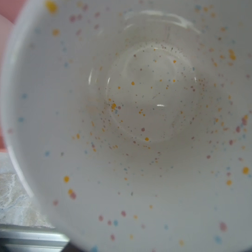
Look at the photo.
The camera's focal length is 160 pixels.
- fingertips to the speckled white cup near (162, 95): 7.0 centimeters.
